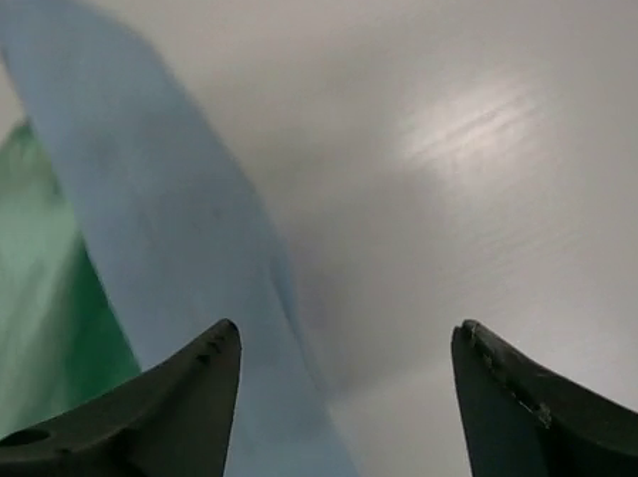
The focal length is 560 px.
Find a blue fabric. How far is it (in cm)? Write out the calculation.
Pixel: (181, 239)
Edges: (117, 316), (280, 245)
Size in pixels = √((280 − 117)² + (316 − 245)²) = 178 px
Real size ≈ 8.2 cm
Distance from the camera = focal length × real size ÷ size in pixels = 560 × 8.2 ÷ 178 = 25.8 cm
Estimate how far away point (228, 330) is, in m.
0.134
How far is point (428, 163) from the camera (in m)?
0.255
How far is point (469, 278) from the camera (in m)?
0.264
